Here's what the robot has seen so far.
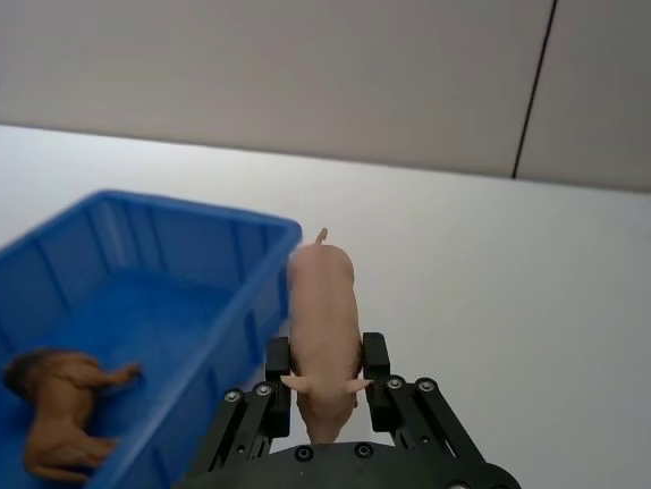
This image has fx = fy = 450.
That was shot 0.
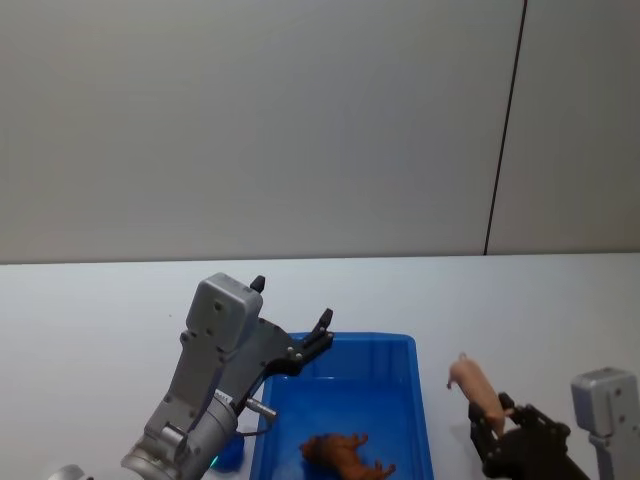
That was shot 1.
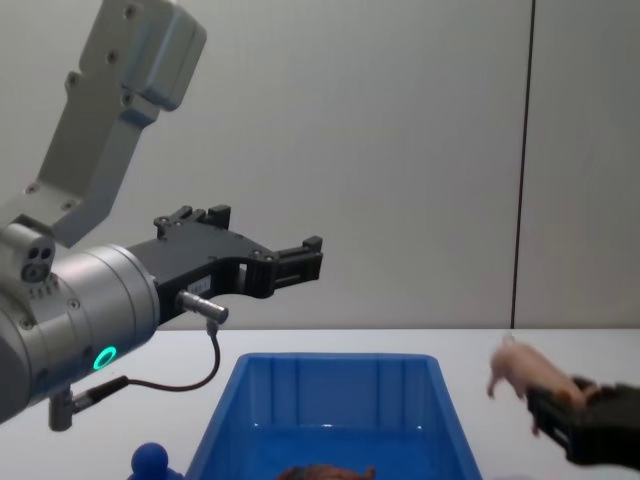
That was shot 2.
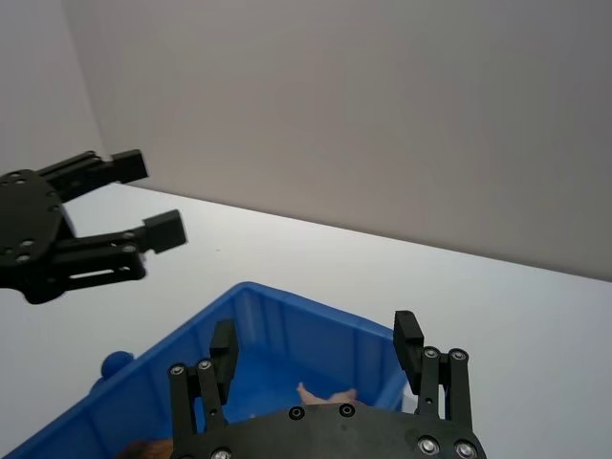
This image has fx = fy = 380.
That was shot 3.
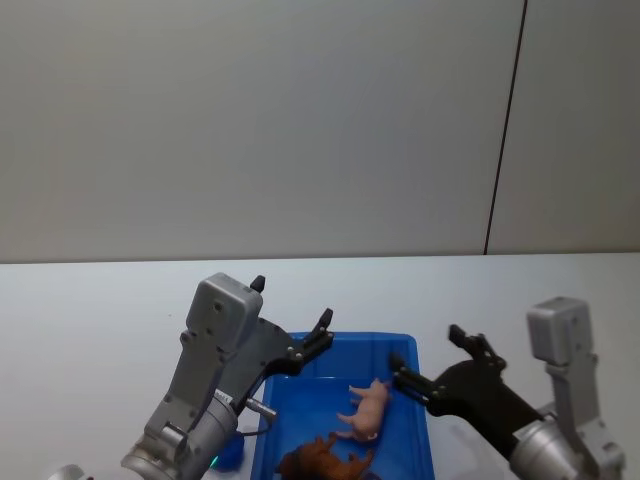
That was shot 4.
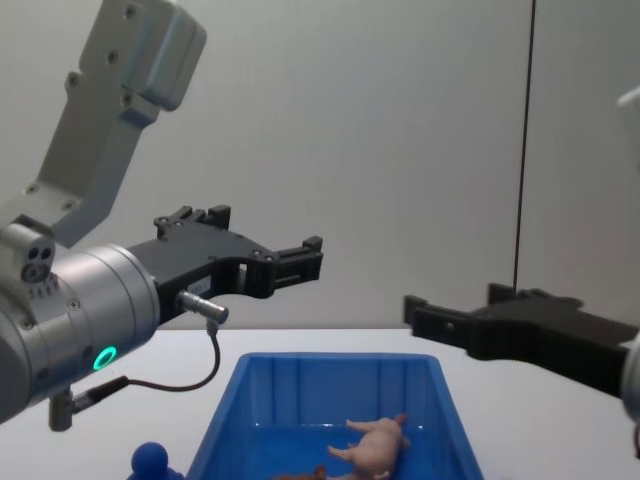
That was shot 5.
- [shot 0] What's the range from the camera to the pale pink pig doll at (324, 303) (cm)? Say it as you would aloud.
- seventeen centimetres
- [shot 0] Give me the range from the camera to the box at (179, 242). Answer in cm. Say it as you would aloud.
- thirty-five centimetres
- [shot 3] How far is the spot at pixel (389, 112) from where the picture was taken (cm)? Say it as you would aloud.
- fifty centimetres
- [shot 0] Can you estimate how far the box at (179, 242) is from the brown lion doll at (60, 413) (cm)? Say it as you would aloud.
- fifteen centimetres
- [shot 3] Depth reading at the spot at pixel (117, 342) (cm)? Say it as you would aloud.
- forty centimetres
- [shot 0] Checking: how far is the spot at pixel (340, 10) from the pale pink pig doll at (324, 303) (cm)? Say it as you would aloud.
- forty-two centimetres
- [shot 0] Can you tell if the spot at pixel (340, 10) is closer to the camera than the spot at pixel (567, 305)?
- no
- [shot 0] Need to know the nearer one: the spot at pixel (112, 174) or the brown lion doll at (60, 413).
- the brown lion doll at (60, 413)
